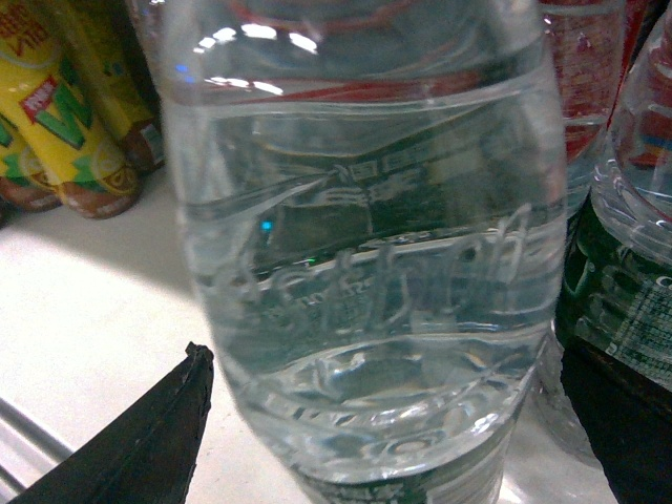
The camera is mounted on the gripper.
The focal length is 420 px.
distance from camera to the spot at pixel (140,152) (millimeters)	384
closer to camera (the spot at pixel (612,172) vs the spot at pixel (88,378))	spot at pixel (612,172)
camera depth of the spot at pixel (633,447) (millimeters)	79
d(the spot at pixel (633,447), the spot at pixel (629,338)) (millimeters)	53
